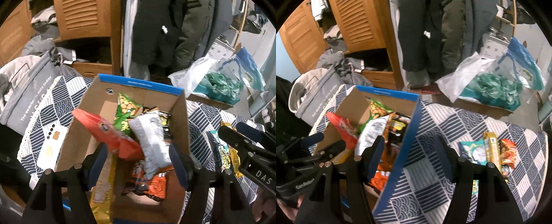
(1) Depth of the white-grey packet at pixel [151, 137] from the viewer? In inches, please. Digits only.
Solution: 6.8
(2) nearer the camera? the red packet at pixel [105, 132] or point [181, 41]
Solution: red packet at pixel [105, 132]
(3) How far into the scene is the green packet at pixel [123, 110], counting from the camera? In inches, please. Digits only.
Solution: 11.1
(4) Determine whether the orange packet at pixel [149, 185] is located at a distance greater than 3 inches from the camera.
Solution: Yes
(5) Is distance camera to point [206, 52] smaller than 30 inches?
Solution: Yes
(6) How far does point [157, 141] lie from the point of view of this shot? In inches, please. Digits only.
Solution: 6.5
